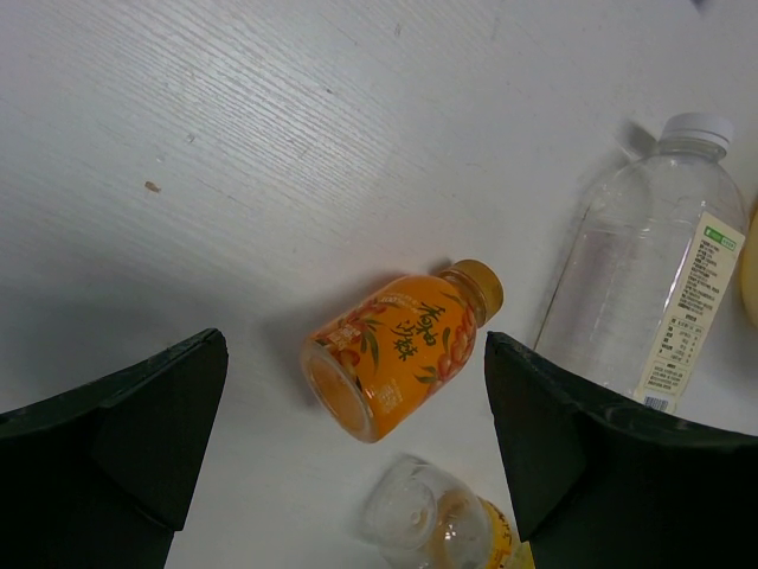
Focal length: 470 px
<question>What direction, left or right, puts the gripper in line with the pale label? Use a full sentence.</question>
<answer>With respect to the fingers, the pale label is located on the right.</answer>
<question>Determine if the end effector, advanced 2 inches along its pointing direction, would still be short of the orange bottle. Answer yes or no.</question>
<answer>no</answer>
<question>Left or right of the claw is the orange bottle? Use a full sentence.</question>
<answer>With respect to the fingers, the orange bottle is located on the right.</answer>
<question>How far should the end effector advance along its axis to be level with the pale label? (Unit: inches) Use a full sentence.</question>
<answer>Looking down the gripper's axis, the fingertips are behind the pale label by 4.7 inches.</answer>
